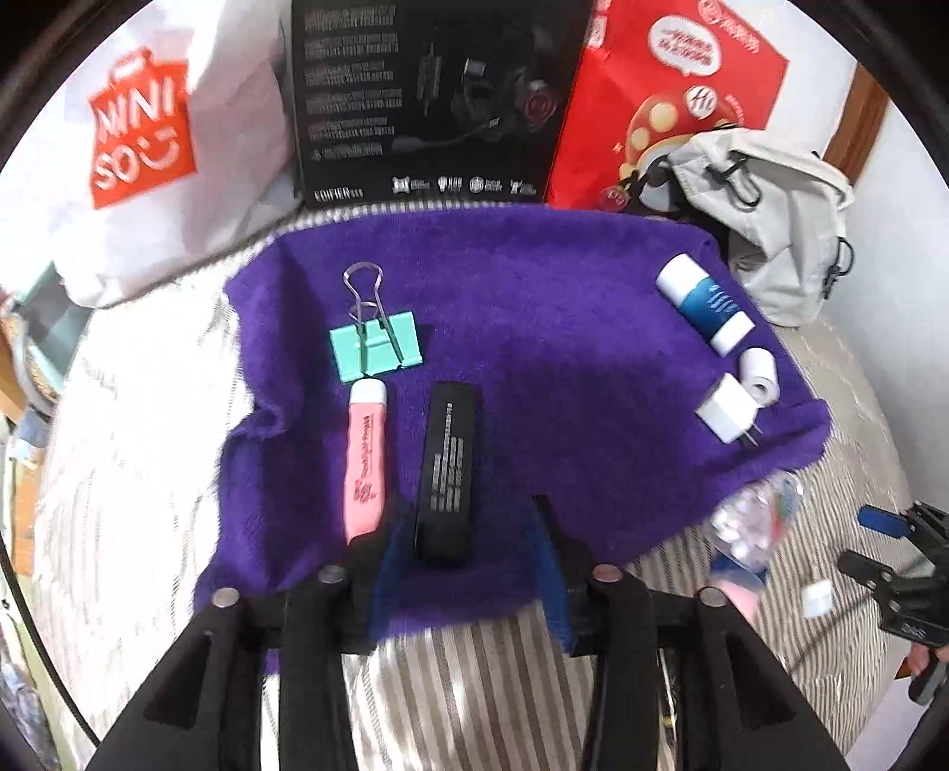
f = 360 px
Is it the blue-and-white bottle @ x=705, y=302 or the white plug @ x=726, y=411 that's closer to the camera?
The white plug.
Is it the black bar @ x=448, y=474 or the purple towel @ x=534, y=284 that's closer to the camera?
The black bar.
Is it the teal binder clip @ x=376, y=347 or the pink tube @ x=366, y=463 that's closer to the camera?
The pink tube.
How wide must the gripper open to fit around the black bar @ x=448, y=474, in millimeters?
Approximately 22 millimeters.
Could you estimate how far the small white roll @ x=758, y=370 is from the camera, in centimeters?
Approximately 18.4 centimeters.
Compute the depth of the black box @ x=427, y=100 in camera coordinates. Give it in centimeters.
Approximately 19.1 centimeters.
